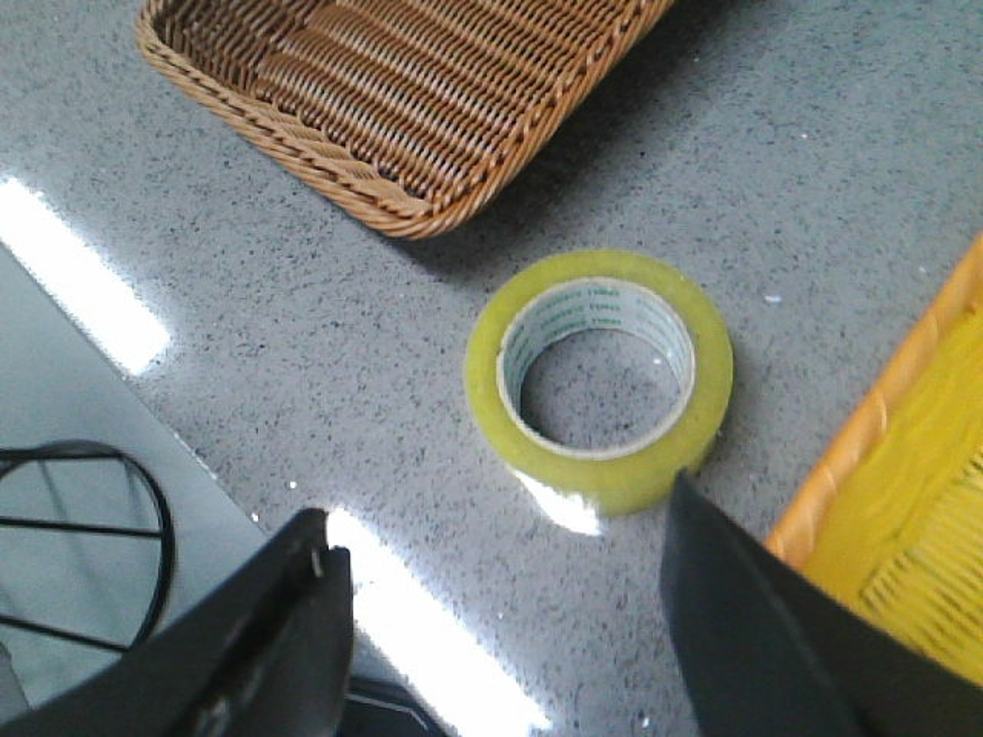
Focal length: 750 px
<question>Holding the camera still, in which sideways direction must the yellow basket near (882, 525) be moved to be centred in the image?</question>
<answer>left</answer>
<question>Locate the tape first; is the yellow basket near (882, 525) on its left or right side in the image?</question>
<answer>right</answer>
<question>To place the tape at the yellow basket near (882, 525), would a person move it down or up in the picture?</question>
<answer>down</answer>
